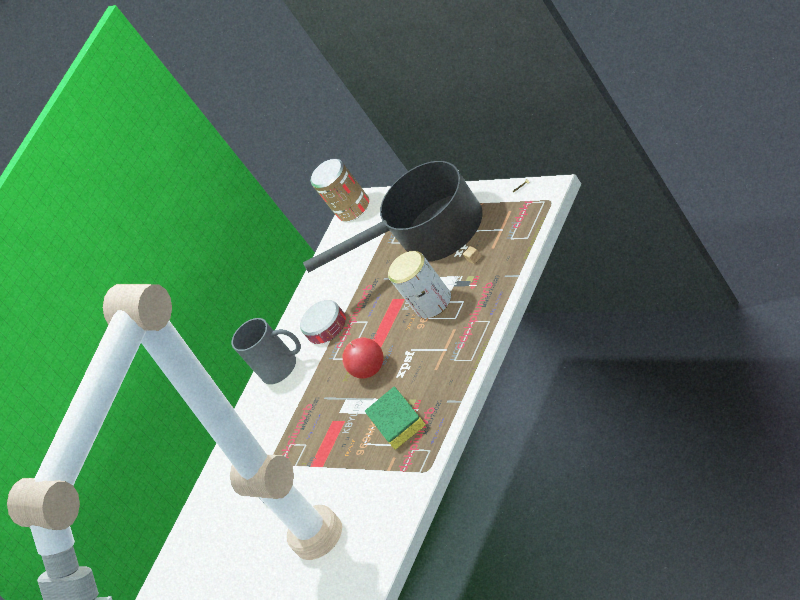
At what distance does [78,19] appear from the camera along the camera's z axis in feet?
21.404

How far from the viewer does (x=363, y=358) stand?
11.808 ft

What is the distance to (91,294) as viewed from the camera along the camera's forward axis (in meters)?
3.820

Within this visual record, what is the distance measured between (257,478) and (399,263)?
54.7cm

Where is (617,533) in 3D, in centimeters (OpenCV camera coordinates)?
(42.3, 45.5, 394.5)

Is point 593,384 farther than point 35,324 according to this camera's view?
Yes

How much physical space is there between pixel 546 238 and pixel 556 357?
2.452 ft

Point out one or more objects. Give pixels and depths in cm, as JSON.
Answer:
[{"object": "can", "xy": [419, 284], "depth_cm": 360.7}]

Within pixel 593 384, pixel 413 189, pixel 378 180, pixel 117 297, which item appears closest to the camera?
pixel 117 297

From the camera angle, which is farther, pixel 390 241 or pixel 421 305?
pixel 390 241

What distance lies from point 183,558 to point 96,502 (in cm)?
31.2

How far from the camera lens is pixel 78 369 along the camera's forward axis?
379.1 centimetres

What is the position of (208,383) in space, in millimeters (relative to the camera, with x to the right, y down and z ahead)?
(-302, 132, 3193)

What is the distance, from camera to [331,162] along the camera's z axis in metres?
3.950

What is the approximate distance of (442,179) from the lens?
3836 mm

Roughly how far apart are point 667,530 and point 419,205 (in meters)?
0.783

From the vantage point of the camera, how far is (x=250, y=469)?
10.772ft

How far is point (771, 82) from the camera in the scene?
458.5 centimetres
